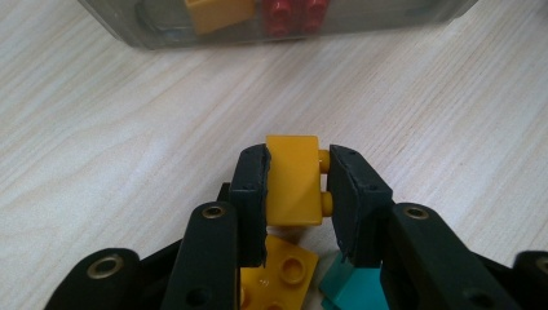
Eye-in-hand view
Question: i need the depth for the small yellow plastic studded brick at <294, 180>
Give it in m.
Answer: 0.098 meters

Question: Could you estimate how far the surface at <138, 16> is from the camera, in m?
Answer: 0.121 meters

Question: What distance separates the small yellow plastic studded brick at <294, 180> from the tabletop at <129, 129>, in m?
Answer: 0.089 meters

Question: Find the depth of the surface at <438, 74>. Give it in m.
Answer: 0.145 meters

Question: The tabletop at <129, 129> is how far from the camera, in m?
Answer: 0.137 meters

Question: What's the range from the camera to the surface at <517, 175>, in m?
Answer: 0.130 meters

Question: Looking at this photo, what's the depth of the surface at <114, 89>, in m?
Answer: 0.143 meters

